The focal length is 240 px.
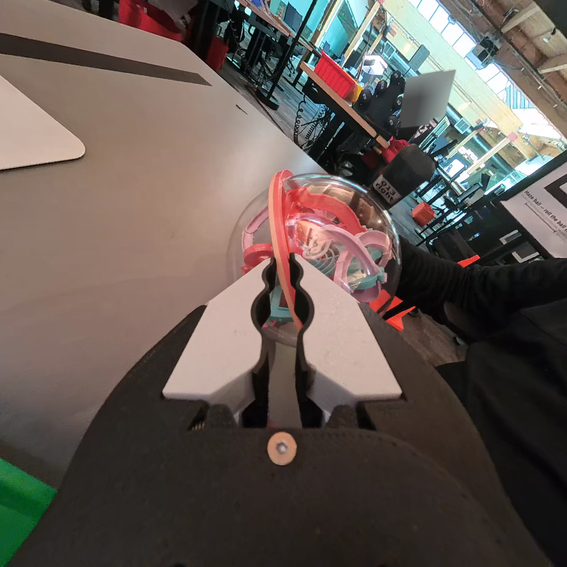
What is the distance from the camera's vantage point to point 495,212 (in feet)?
7.168

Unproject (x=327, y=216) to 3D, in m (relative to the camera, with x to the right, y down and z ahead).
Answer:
(0.032, -0.049, 0.175)

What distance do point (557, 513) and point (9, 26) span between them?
32.76 inches

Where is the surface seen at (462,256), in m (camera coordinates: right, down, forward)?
(1.596, -0.238, 2.120)

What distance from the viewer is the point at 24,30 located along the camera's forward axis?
1.155ft

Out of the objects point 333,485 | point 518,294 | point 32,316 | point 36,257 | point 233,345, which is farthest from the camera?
point 518,294

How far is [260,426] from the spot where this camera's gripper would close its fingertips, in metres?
0.160

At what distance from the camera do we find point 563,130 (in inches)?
187.73

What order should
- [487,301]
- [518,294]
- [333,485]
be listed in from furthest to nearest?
[487,301], [518,294], [333,485]

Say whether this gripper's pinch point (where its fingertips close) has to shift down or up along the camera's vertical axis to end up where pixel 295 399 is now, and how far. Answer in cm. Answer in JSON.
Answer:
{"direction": "down", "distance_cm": 14.0}

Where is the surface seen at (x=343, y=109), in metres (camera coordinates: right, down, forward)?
(0.390, -1.132, 1.550)

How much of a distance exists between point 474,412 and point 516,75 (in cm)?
767.0

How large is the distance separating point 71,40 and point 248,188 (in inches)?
14.88

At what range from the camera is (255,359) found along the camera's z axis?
0.238 ft

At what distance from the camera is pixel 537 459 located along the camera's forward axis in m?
0.211

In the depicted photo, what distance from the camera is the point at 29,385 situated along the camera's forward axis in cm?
15.6

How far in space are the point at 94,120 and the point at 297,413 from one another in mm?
460

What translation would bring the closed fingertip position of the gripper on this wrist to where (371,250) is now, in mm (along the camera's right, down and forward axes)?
(65, -9, 25)

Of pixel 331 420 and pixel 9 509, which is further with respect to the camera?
pixel 9 509

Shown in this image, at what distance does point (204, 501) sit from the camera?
4.2 centimetres

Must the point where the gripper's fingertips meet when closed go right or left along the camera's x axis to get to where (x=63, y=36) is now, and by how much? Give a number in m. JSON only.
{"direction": "left", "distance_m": 0.368}

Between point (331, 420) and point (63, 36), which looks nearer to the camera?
point (331, 420)

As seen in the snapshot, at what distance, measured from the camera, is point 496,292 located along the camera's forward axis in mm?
400

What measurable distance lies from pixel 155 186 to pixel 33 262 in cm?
17.1

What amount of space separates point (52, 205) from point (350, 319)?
300 mm

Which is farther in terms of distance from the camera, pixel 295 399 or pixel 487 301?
pixel 487 301

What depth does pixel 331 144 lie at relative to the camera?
2.153m
